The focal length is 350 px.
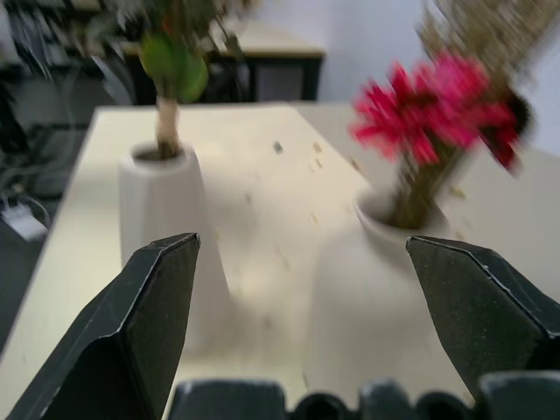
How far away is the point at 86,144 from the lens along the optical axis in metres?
0.56

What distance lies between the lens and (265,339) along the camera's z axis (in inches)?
10.62

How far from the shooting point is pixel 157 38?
0.604 ft

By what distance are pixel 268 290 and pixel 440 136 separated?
0.21m

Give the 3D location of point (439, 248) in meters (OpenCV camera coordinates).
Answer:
(0.042, 0.010, 0.089)

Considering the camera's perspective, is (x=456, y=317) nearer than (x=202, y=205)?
Yes

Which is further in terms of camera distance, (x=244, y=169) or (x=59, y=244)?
(x=244, y=169)

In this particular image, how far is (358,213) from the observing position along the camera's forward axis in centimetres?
19.3

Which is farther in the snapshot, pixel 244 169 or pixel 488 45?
pixel 244 169

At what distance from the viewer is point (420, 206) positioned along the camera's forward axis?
178 millimetres

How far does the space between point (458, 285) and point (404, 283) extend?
0.337 ft

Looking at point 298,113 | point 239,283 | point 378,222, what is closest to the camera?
point 378,222

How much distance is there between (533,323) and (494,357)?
13mm

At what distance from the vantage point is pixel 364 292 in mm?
182

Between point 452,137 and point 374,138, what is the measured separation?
31 millimetres

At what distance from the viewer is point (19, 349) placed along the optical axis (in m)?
0.25

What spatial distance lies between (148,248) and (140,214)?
13.9 centimetres

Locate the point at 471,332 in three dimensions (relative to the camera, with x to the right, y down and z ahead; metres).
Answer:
(0.043, 0.027, 0.075)

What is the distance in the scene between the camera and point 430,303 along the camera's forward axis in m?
0.09

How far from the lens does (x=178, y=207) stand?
20.4cm

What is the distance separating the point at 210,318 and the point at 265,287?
0.07 m

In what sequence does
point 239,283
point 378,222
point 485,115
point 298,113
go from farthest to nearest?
point 298,113 > point 239,283 > point 378,222 > point 485,115

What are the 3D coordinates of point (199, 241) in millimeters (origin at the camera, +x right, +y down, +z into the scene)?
(-24, 10, 108)
